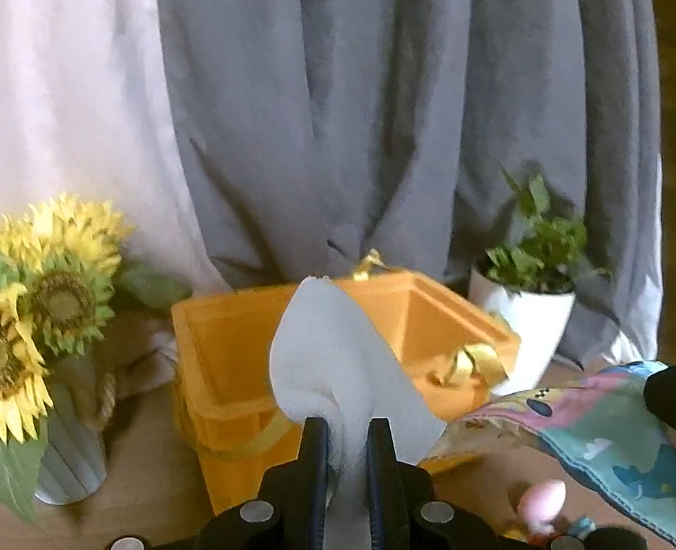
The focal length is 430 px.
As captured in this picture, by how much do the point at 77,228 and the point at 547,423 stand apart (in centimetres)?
34.8

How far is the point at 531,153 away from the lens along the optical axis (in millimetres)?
507

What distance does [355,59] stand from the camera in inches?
16.81

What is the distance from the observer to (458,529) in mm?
66

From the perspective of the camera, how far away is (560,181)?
1.695 ft

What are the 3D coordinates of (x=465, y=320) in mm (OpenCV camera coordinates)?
(129, 45, 417)

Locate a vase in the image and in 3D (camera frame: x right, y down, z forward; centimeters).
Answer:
(72, 452), at (-23.1, 14.5, 29.0)

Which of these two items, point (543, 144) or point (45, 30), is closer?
point (45, 30)

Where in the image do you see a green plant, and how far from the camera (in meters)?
[529, 310], 0.447 meters

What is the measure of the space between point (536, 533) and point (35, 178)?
597 mm

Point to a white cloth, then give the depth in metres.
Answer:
[333,358], 0.133 metres

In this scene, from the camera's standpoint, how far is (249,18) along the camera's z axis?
0.358 m

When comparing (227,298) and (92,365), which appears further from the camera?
(227,298)

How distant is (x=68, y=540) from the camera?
0.865ft

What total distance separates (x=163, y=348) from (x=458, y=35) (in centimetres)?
50.9

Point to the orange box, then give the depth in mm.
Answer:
(226, 352), 426 mm

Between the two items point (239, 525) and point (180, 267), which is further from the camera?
point (180, 267)

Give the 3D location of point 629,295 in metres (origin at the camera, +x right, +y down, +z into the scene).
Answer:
(0.450, 0.019, 0.545)

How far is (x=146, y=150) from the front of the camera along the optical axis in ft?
1.250

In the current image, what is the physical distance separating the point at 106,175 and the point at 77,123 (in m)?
0.063

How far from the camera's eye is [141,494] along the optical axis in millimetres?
332
